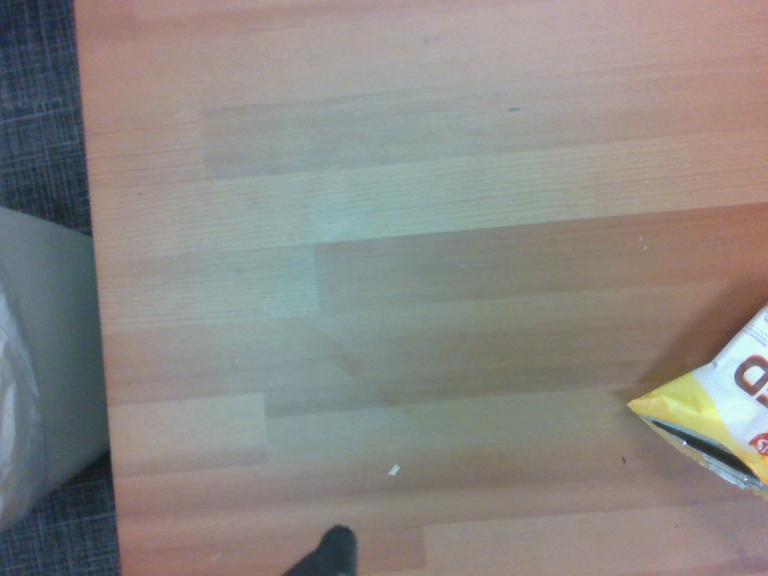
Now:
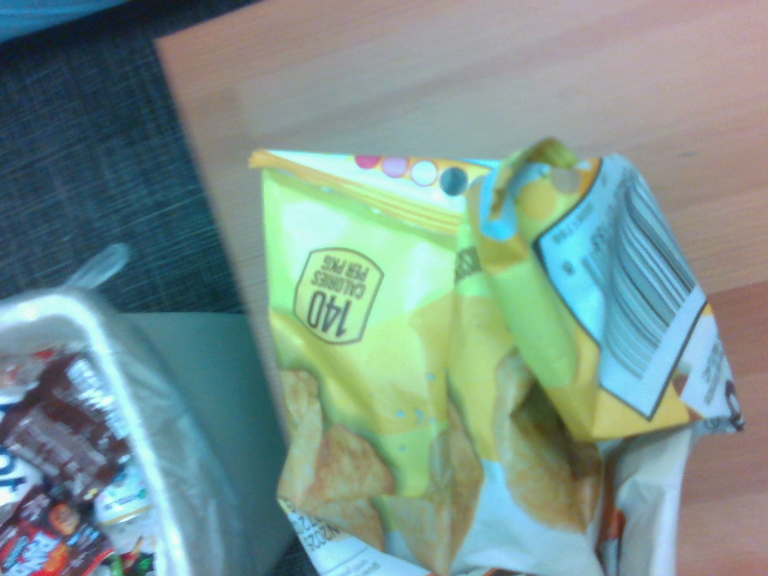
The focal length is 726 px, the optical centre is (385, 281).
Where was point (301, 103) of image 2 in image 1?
out of view
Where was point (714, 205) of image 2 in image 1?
[519, 152]
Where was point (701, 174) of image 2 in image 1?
[513, 124]
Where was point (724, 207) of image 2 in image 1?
[526, 154]
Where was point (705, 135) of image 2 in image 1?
[521, 92]
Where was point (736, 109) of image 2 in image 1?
[549, 77]
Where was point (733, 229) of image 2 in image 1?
[530, 175]
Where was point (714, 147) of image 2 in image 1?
[527, 104]
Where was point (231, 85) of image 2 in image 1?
out of view
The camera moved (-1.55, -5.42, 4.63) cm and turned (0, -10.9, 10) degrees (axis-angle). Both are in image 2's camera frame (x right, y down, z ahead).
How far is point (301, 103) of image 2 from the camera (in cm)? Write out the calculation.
Match in image 1: out of view, so can't triangulate
Depth by eye: about 36.4 cm
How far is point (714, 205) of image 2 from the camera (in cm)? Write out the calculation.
Match in image 1: (519, 152)
Lens distortion: small
With the camera's turn undone = (519, 152) rotated by (0, 10.9, -10) degrees = (642, 110)
Shift in y = 110 - 205 = -95 px
Pixels from centre = 110 - 281 = -171 px
Depth = (focal length * move down - pixels from centre * move ahead) / shift = (726 * (-5.42) - (-171) * 4.63) / (-95) = (-3934.92 - (-791.73)) / (-95) = -3143.19 / (-95) = 33.1 cm
